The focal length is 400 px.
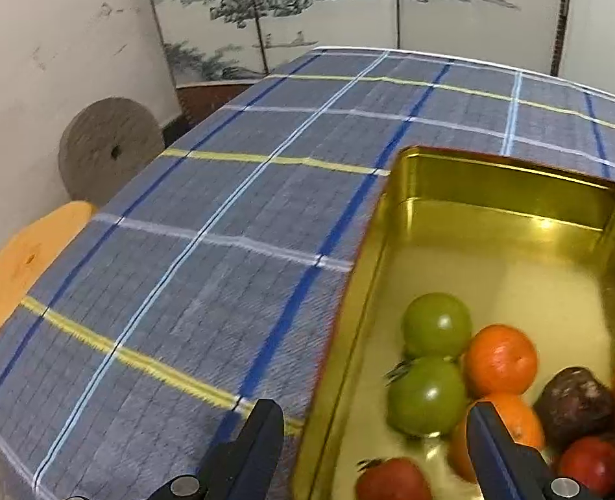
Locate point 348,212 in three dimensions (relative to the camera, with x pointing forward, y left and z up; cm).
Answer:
(29.8, -3.0, 2.9)

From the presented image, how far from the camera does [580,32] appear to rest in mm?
620

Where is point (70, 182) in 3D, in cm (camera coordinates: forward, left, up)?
(126.9, 87.7, 27.0)

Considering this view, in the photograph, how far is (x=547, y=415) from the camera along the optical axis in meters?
0.15

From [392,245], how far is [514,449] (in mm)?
190

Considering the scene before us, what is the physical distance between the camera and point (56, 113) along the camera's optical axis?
1.21 m

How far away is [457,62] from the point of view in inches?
20.64

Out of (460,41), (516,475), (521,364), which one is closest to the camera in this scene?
(516,475)

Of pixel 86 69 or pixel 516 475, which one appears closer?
pixel 516 475

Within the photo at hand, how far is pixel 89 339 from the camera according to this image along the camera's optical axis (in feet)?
0.83

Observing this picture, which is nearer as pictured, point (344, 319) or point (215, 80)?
point (344, 319)

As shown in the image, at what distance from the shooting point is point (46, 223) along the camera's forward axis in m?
0.71

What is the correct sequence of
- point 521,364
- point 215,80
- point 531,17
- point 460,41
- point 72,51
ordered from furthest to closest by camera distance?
1. point 215,80
2. point 72,51
3. point 460,41
4. point 531,17
5. point 521,364

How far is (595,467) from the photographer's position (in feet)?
0.38

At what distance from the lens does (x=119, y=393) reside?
0.22 metres

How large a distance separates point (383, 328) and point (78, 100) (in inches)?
60.94

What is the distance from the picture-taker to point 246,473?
0.08 metres

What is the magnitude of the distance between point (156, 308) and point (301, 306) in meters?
0.10

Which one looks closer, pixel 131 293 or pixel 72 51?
pixel 131 293

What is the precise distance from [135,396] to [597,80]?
993mm

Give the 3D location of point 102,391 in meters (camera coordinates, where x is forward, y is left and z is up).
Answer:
(0.219, 0.134, -0.084)

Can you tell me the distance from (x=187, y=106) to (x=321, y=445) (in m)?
1.77

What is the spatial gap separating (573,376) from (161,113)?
1.80 m
